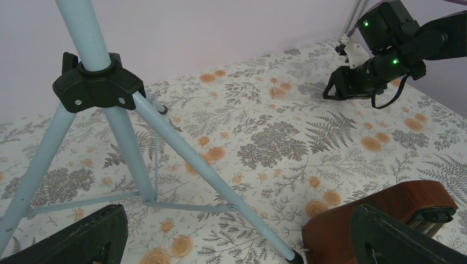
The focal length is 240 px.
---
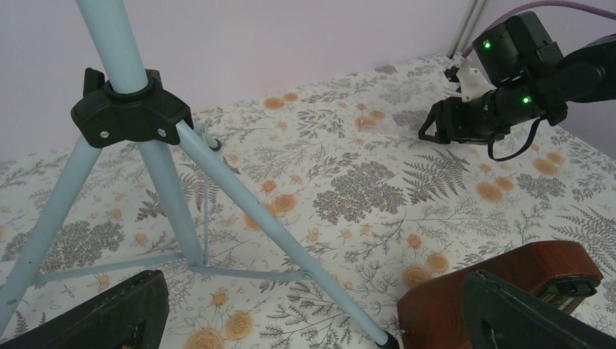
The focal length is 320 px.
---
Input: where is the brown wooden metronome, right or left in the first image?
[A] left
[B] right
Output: [B] right
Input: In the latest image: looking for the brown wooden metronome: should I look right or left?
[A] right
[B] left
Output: [A] right
